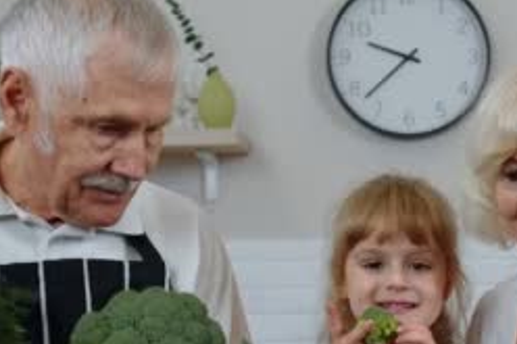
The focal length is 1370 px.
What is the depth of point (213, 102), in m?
3.775
